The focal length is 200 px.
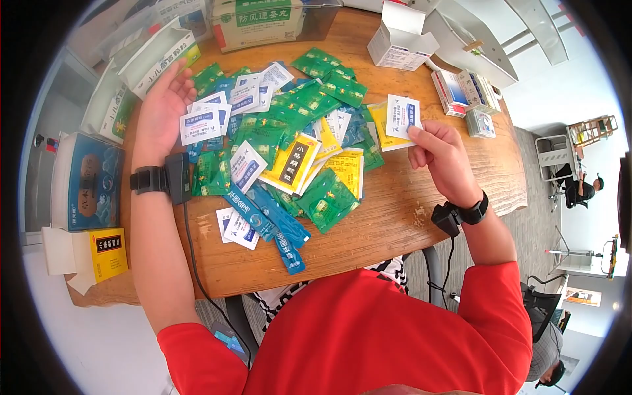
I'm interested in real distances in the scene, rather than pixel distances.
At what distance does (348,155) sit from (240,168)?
15.6 centimetres

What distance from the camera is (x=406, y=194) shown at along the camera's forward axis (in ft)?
1.108

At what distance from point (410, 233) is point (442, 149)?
170 millimetres

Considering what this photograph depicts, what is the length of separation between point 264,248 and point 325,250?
9.2cm

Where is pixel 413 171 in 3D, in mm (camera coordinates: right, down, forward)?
(162, -58, 345)

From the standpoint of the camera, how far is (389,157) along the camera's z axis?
33.1 centimetres

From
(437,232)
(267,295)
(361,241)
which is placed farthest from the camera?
(267,295)

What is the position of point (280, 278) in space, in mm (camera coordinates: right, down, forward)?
(-69, 114, 287)

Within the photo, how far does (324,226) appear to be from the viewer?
0.909 feet

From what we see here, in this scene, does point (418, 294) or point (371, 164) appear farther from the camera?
point (418, 294)

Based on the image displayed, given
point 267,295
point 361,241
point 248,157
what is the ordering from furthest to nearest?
point 267,295 > point 361,241 > point 248,157

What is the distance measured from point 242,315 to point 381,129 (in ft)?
1.590

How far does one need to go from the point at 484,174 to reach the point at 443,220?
29.2 cm

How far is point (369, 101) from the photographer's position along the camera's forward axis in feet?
1.091

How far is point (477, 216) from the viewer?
0.252 m

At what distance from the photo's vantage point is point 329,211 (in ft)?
0.908

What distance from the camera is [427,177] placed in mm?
349

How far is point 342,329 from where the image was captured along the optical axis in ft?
0.882

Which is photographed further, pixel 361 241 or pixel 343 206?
pixel 361 241

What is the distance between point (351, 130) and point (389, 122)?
0.197 ft

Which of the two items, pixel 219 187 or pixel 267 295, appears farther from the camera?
pixel 267 295

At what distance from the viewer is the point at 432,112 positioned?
14.48 inches

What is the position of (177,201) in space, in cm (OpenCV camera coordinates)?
(-20.0, -0.2, 22.0)
